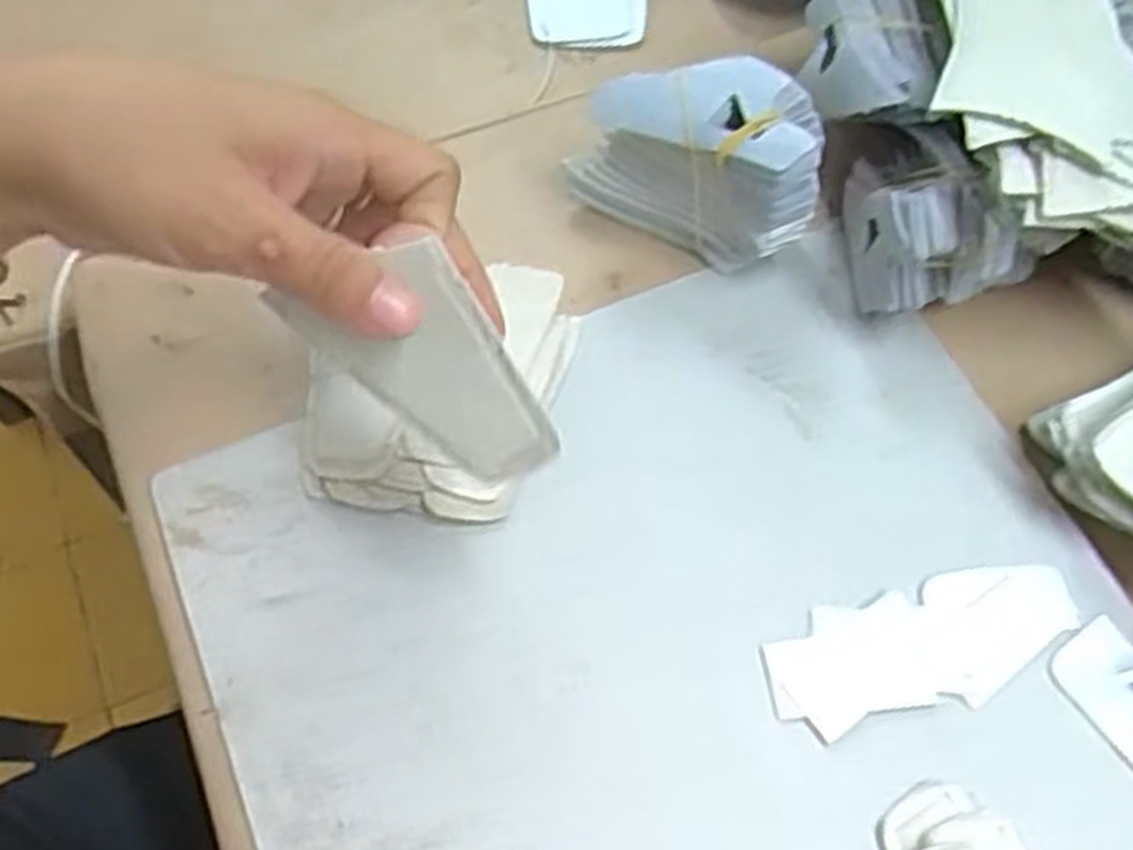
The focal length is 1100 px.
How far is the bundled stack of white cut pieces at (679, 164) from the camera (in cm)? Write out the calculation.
Endpoints: (565, 162), (821, 162)
Real span ≈ 10.3 cm
Apparent span = 821 − 565 = 256 px
Distance from the camera = focal length × real span ÷ apparent span = 1100 × 10.3 ÷ 256 = 44.3 cm
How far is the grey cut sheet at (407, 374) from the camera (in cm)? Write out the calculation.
Endpoints: (374, 252), (518, 477)
Real span ≈ 7.8 cm
Apparent span = √((518 − 374)² + (477 − 252)²) = 267 px
Distance from the camera = focal length × real span ÷ apparent span = 1100 × 7.8 ÷ 267 = 32.1 cm
